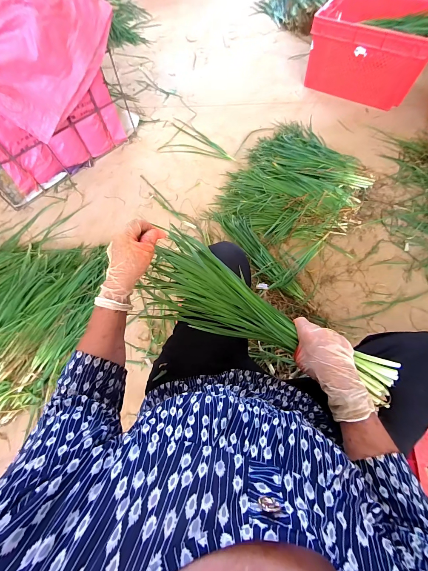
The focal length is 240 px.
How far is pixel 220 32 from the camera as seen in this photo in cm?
191.9

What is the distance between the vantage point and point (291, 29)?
182.1cm

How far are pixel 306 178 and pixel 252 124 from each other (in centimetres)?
61.7

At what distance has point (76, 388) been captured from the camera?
0.35 metres

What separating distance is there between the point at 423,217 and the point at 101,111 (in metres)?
1.59

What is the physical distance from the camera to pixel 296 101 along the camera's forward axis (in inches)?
57.25

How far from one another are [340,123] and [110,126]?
1254 millimetres

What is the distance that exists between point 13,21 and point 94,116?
0.40m

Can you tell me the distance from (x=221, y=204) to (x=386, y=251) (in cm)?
75.4

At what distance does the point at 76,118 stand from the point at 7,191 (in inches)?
20.29

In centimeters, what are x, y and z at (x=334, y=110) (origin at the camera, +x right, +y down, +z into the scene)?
(70.6, -102.4, 141.7)

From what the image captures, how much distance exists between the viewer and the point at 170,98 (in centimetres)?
154.6

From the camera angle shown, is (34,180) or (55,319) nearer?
(55,319)

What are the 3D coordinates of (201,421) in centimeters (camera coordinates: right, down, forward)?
(-1.3, 14.6, 26.0)

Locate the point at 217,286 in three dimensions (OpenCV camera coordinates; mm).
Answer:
(6, 2, 471)

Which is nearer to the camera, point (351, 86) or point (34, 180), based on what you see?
point (34, 180)

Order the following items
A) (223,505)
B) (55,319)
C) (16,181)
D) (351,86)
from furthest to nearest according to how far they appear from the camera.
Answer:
(351,86) > (16,181) > (55,319) > (223,505)

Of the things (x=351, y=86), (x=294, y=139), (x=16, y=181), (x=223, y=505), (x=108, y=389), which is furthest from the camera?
(x=351, y=86)

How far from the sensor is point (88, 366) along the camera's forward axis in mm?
366

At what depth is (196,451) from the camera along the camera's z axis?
0.23 meters

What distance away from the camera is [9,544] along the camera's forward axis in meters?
0.15

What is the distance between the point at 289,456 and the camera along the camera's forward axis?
24.1 centimetres

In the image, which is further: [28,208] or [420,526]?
[28,208]
